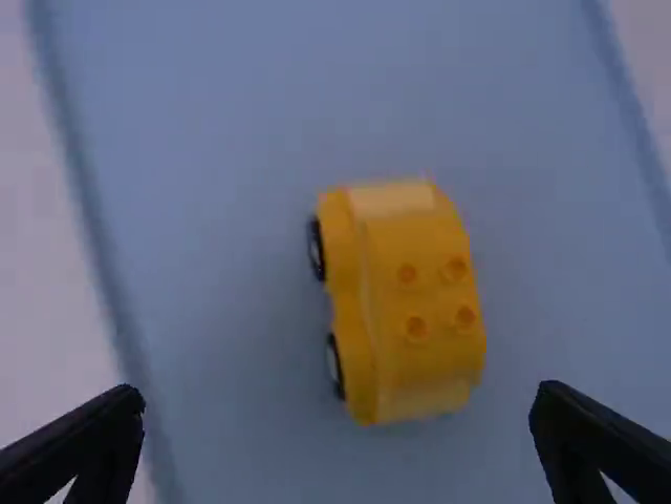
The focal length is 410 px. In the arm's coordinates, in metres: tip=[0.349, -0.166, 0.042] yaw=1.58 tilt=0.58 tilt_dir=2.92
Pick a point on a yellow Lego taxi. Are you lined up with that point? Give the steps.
Yellow Lego taxi: pixel (390, 254)
Spot straight below the gripper: (312, 359)
Offset right in the picture ≈ 0.020 m
Offset up in the picture ≈ 0.038 m
Picture right, in the arm's axes = (cos(yaw), sin(yaw)) = (cos(1.58), sin(1.58)) = (-0.009, 1.000)
Picture up, in the arm's axes = (-sin(yaw), cos(yaw)) = (-1.000, -0.009)
Move = offset right × picture right + offset up × picture up = 0.020 × (-0.009, 1.000) + 0.038 × (-1.000, -0.009) = (-0.038, 0.020) m
Goal = tip + move = (0.349, -0.166) + (-0.038, 0.020) = (0.311, -0.146) m
Length of the move = √((-0.038)² + 0.020²) = 0.043 m
Lined up (within 0.02 m)? 0.043 ≥ 0.02, so no
